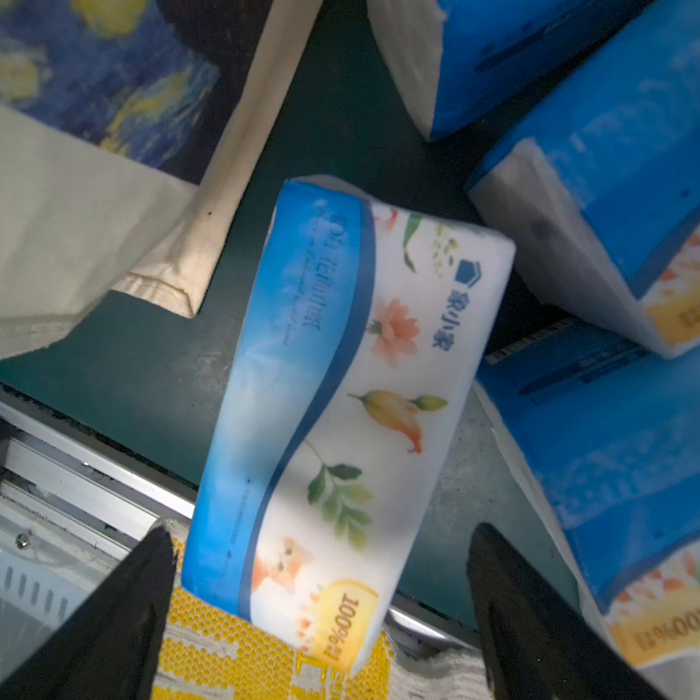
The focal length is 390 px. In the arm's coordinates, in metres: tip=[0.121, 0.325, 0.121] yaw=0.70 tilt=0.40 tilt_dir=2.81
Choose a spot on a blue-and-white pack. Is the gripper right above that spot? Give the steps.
Blue-and-white pack: at (465, 52)
Spot straight below the gripper: (327, 512)
Error right in the image ≈ 0.035 m
Error up in the image ≈ 0.125 m
Image right, in the arm's axes = (cos(yaw), sin(yaw)) = (cos(0.70), sin(0.70)) = (0.765, 0.644)
Image up, in the arm's axes = (-sin(yaw), cos(yaw)) = (-0.644, 0.765)
Move = error right × image right + error up × image up = 0.035 × (0.765, 0.644) + 0.125 × (-0.644, 0.765) = (-0.054, 0.118) m
New position = tip + move = (0.121, 0.325) + (-0.054, 0.118) = (0.067, 0.443) m
Length of the move = √((-0.054)² + 0.118²) = 0.130 m
Lined up (within 0.02 m)? 0.130 ≥ 0.02, so no
